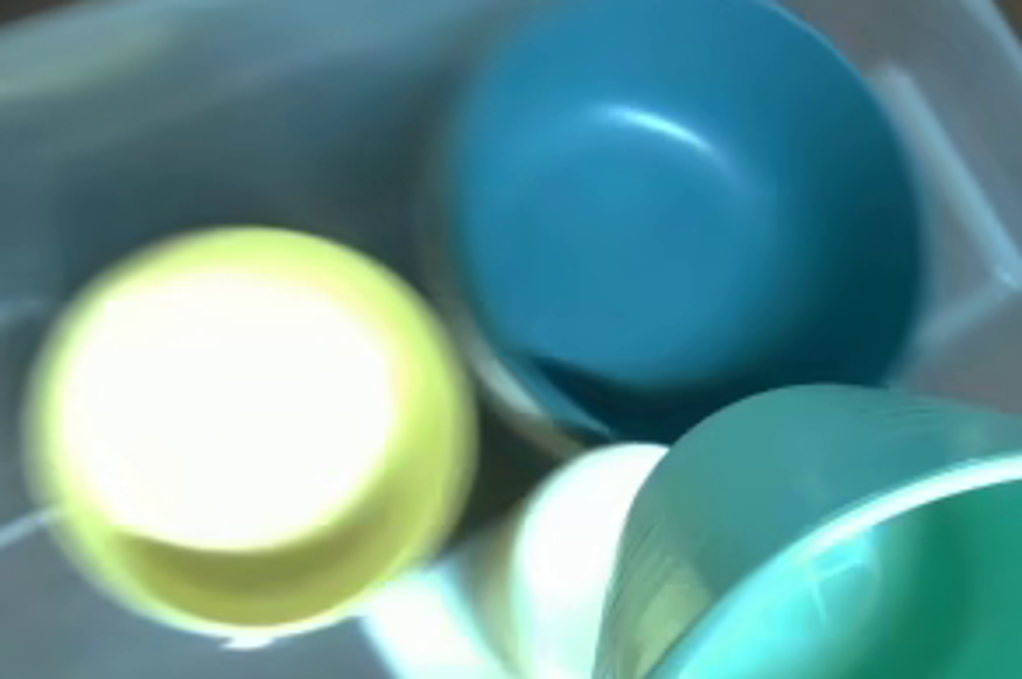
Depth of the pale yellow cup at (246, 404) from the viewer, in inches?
That's 15 inches.
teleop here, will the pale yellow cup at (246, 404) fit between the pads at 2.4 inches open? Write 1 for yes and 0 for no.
0
